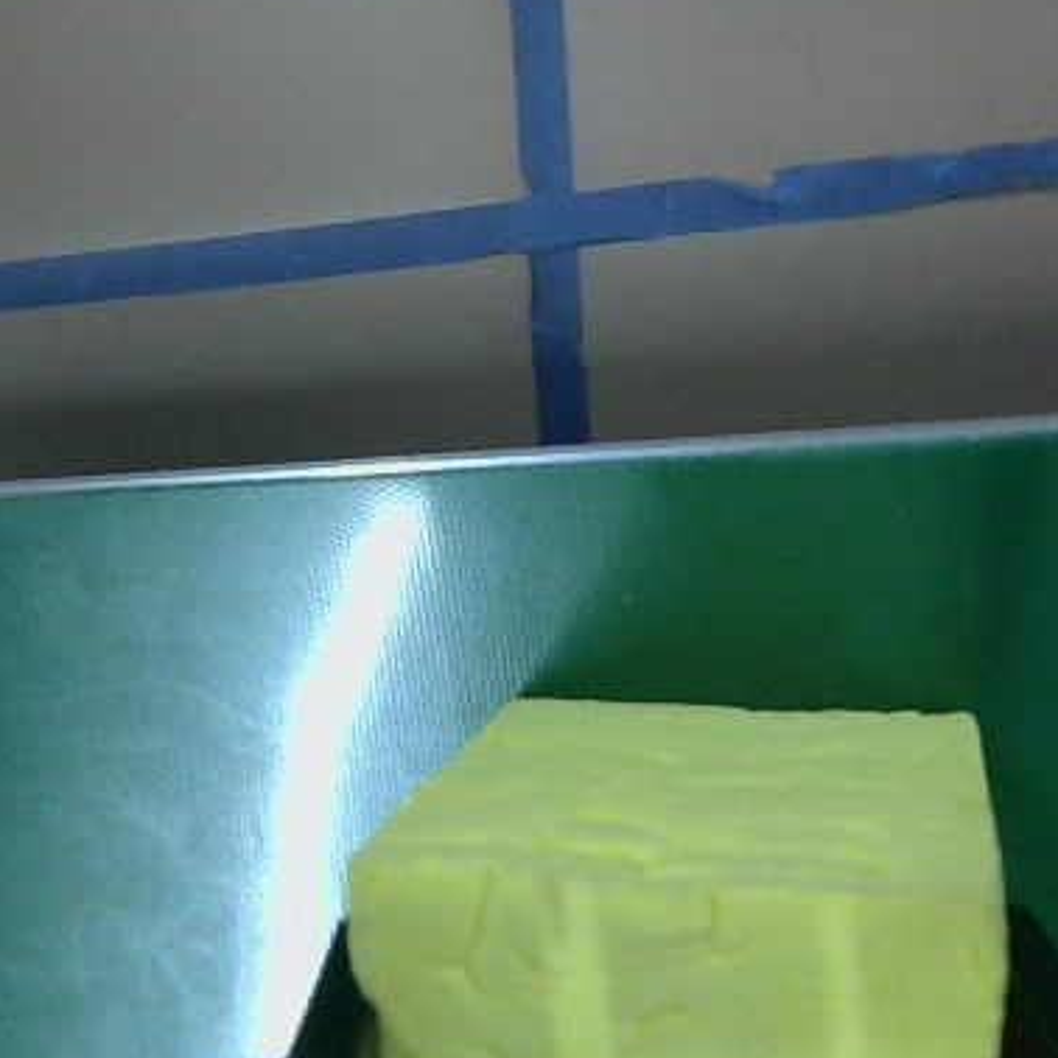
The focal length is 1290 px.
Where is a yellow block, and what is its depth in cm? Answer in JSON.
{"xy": [667, 936], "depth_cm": 12.1}
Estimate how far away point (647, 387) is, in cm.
24.4
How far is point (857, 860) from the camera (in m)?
0.12
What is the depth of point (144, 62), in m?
0.26
